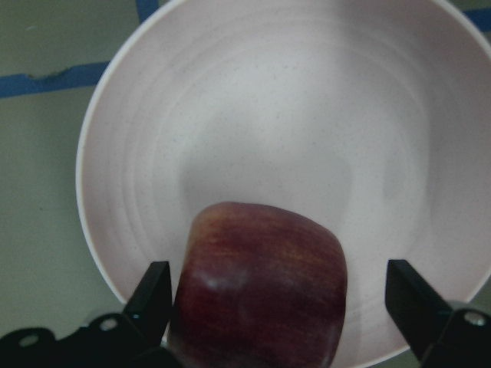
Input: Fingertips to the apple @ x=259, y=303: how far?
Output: About 4.4 cm.
